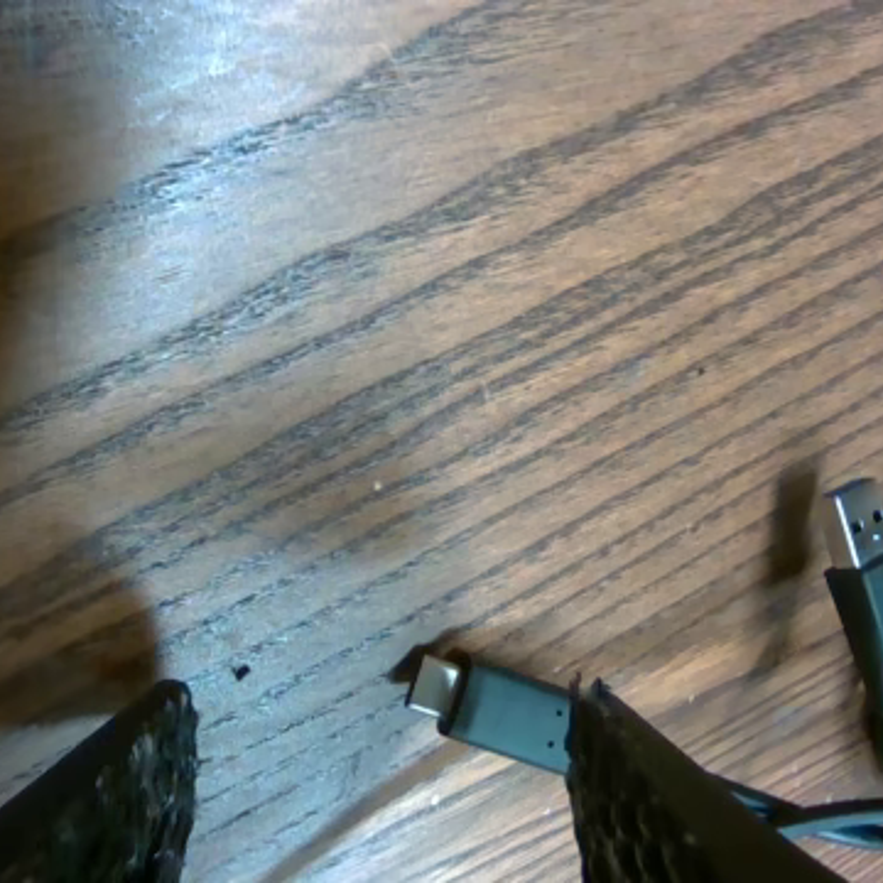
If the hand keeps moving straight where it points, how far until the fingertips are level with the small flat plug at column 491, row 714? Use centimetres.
2.1 cm
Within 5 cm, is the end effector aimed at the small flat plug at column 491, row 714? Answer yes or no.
yes
